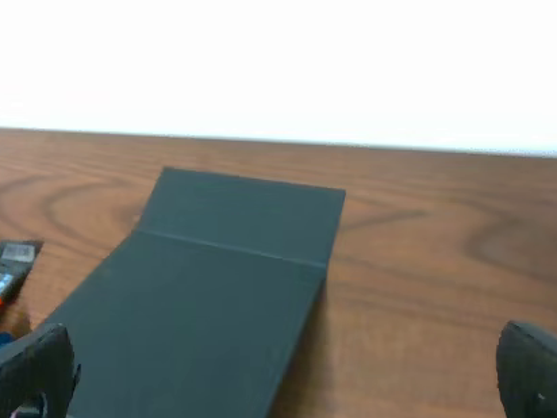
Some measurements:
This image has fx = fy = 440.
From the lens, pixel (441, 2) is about 30.7 cm away.
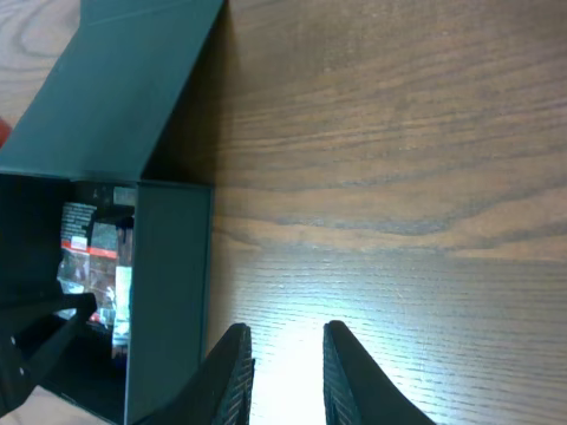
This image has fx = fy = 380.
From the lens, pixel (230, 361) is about 7.1 cm away.
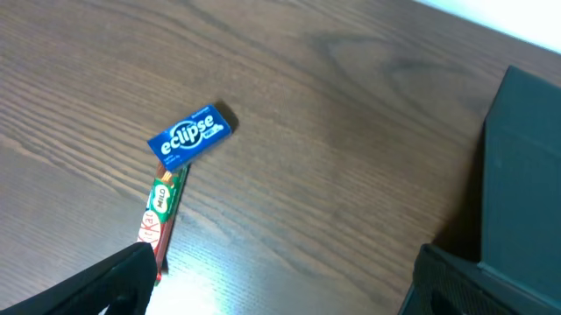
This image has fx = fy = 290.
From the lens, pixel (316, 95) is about 33.3 cm away.
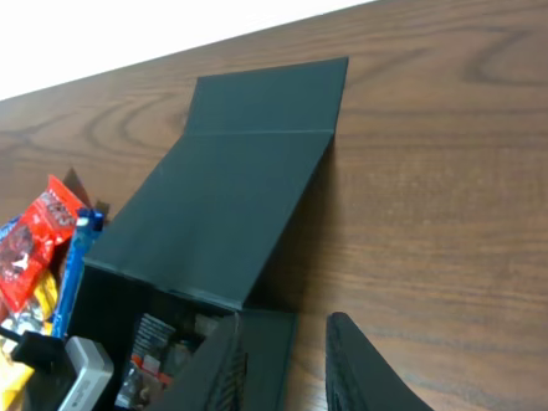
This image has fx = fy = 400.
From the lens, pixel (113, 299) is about 40.9 cm away.
